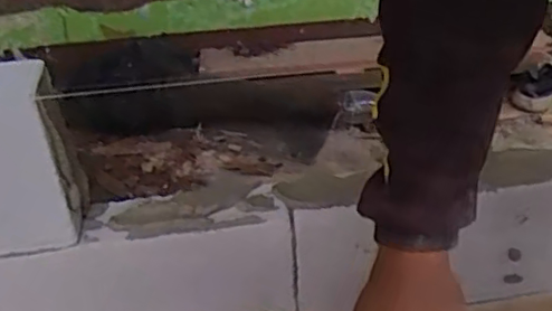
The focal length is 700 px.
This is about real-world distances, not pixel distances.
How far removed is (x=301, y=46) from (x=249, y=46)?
11.5 cm

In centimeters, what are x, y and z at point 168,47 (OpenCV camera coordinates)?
(-21.6, -21.7, 141.1)

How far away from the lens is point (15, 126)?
1.32 meters

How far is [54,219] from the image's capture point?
1404mm

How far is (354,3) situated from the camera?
4.873 feet

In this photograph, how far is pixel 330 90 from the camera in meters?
1.35

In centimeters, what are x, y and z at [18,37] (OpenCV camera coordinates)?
(-52.5, -24.2, 145.8)

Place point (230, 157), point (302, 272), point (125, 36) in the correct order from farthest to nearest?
1. point (125, 36)
2. point (230, 157)
3. point (302, 272)

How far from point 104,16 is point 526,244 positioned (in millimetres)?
971

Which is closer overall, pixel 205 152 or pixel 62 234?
pixel 205 152

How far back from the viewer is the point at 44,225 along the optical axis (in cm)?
138.0

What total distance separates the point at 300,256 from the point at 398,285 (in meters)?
0.42

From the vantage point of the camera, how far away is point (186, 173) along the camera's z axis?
1268mm

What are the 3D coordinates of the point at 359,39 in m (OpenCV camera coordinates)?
(0.175, -0.243, 1.448)

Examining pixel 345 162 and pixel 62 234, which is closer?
pixel 345 162

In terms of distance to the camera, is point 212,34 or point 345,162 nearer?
point 345,162

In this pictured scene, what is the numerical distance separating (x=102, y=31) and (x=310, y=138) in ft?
1.61

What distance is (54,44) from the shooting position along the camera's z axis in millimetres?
1431

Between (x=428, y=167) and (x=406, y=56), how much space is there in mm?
74

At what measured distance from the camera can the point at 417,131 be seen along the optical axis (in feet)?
1.47

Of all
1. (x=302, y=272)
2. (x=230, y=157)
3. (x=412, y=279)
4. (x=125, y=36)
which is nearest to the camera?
(x=412, y=279)

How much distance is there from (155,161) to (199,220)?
479 millimetres

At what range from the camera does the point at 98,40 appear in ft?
4.67
